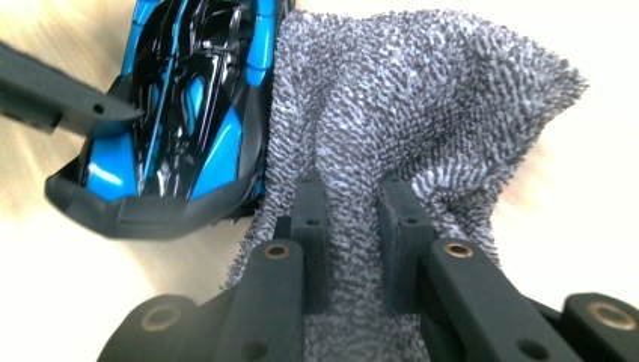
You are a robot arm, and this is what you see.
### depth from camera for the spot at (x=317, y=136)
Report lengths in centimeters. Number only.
9.0

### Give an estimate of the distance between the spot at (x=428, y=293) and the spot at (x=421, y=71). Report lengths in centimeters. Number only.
5.5

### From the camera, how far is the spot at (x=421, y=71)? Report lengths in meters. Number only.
0.086

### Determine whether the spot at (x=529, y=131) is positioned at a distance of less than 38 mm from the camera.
No.

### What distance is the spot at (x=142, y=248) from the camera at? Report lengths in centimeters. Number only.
12.6

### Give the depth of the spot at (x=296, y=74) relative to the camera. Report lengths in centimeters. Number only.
9.3

